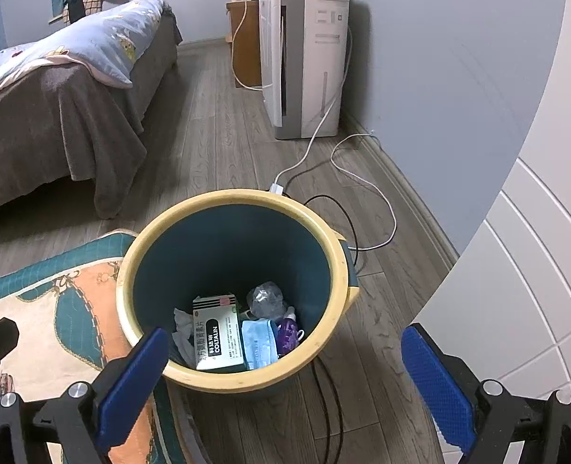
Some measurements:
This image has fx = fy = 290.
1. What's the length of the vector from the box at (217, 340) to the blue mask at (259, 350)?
The distance is about 6.4 centimeters.
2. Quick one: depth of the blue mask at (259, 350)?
Approximately 38.3 centimeters.
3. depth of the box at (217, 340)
That's 39.2 centimeters.
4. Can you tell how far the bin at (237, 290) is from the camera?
Depth: 49.0 centimeters.
